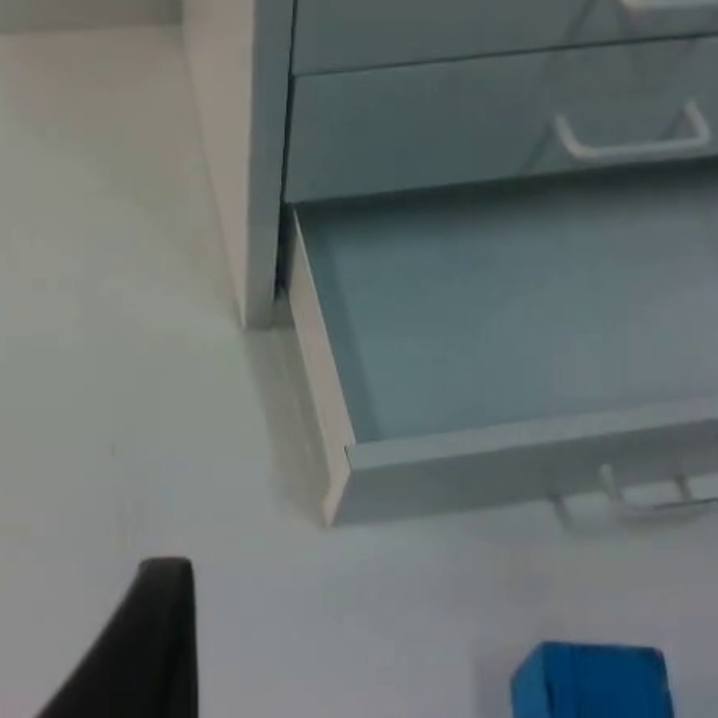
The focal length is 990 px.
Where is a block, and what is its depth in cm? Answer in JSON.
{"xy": [589, 683], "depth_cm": 38.6}
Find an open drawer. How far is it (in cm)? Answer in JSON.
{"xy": [503, 461], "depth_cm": 43.4}
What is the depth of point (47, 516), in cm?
48.0
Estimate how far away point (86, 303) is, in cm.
55.9
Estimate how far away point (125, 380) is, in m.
0.53
